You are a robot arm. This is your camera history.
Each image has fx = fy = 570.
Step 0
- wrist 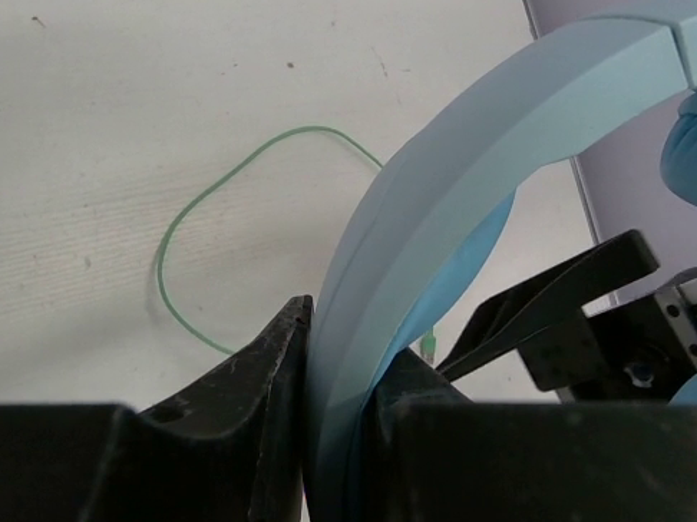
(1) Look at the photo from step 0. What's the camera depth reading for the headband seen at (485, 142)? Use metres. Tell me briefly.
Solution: 0.079 m, roughly.
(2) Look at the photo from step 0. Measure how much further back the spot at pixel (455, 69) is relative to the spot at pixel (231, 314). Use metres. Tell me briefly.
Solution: Approximately 0.183 m.
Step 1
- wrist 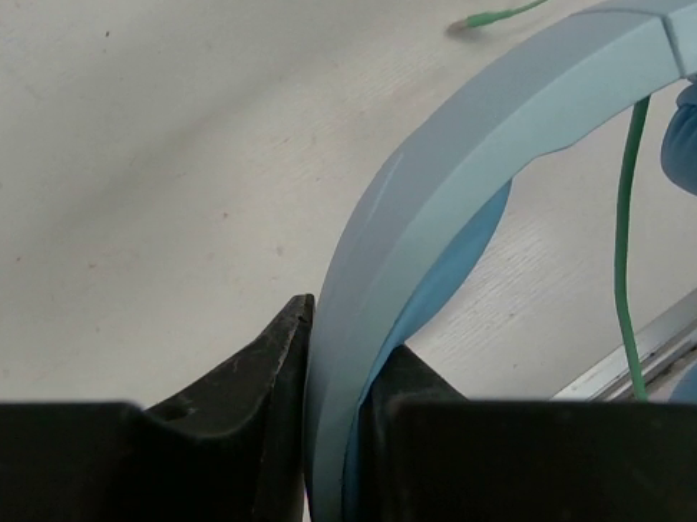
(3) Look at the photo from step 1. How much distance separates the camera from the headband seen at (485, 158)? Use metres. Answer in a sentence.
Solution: The headband seen at (485, 158) sits about 0.081 m away.
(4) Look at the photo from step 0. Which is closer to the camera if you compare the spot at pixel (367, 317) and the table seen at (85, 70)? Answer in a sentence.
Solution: The nearer one is the spot at pixel (367, 317).
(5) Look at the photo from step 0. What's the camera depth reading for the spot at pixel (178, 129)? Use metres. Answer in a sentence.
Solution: The depth is 0.453 m.
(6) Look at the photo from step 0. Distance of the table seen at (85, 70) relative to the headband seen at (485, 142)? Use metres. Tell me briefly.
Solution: About 0.421 m apart.
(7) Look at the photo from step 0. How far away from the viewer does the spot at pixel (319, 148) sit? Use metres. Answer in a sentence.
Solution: I'd estimate 0.527 m.
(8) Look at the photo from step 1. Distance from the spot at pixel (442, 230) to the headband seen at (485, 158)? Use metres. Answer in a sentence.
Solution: I get 0.012 m.
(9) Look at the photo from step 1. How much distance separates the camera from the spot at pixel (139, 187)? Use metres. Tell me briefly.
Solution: Estimated at 0.386 m.
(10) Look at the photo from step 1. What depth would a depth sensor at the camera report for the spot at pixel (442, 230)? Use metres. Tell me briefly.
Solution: Close to 0.083 m.
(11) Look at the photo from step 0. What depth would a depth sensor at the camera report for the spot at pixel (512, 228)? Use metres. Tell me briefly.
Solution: 0.668 m, roughly.
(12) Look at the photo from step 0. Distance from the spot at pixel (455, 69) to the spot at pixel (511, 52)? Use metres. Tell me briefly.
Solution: 0.116 m or so.
